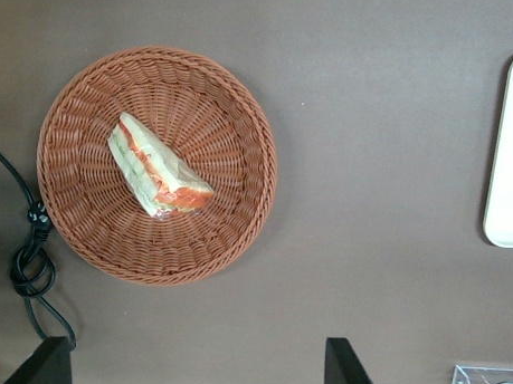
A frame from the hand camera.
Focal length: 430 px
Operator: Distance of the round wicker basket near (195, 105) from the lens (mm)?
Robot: It's 549mm away.
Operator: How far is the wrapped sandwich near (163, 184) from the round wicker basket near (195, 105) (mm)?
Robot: 138mm
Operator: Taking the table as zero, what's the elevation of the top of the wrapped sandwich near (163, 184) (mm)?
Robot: It reaches 127mm.
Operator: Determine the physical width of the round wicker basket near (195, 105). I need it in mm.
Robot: About 291mm across.
